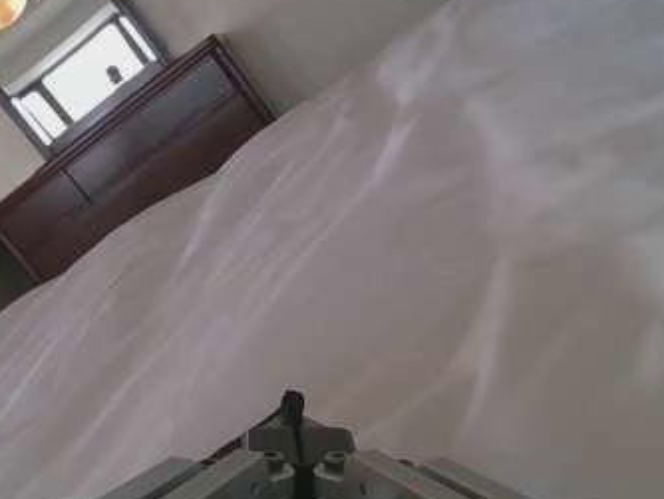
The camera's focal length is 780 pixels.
Prompt: Which is farther away in this picture, pixel (116,34) or pixel (571,235)?
Response: It would be pixel (116,34).

Prompt: How much distance separates the camera from pixel (28,132)? (Unit: meters)
Response: 3.24 m.

Prompt: Which sits in front relative to the camera, pixel (199,358) or pixel (329,48)?
Response: Pixel (199,358) is nearer.

